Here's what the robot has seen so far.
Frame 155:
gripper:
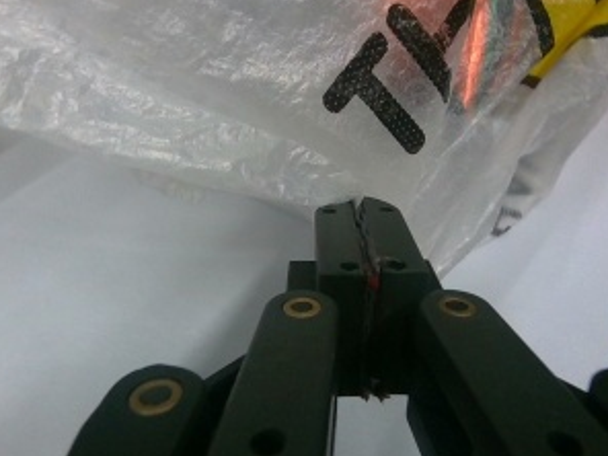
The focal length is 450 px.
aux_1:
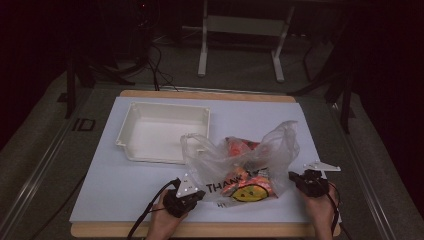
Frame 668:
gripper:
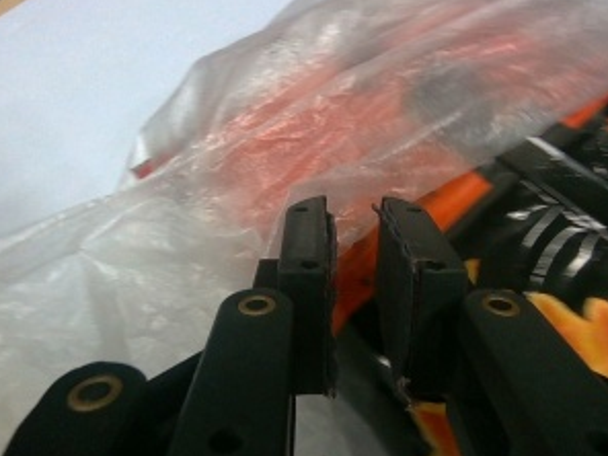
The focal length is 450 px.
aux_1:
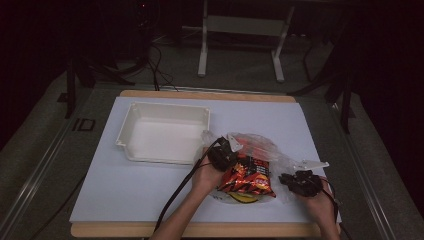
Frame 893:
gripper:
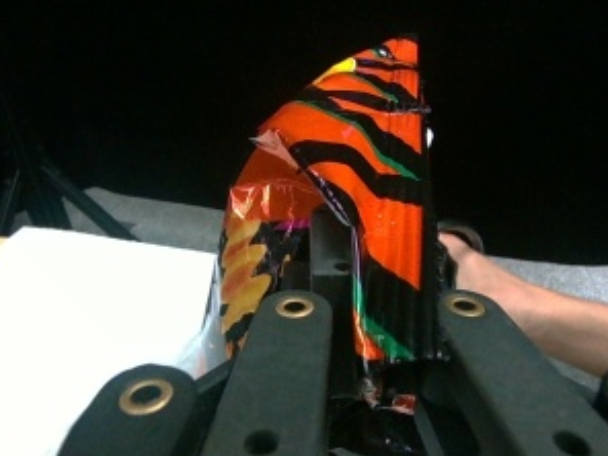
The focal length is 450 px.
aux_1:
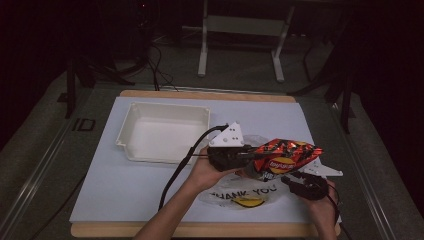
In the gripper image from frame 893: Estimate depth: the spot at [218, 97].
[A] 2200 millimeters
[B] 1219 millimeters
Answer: B
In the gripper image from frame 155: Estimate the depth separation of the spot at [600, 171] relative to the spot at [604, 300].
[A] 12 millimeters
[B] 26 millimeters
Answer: B
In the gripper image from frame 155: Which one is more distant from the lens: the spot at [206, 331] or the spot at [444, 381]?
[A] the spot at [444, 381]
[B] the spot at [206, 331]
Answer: B
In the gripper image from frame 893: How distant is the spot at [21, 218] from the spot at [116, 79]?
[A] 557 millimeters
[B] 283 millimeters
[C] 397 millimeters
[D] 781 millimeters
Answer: A
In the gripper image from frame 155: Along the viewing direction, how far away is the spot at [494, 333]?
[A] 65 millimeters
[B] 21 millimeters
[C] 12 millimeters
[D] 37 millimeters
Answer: A
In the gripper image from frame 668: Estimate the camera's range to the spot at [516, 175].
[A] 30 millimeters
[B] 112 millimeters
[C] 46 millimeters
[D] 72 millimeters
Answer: B
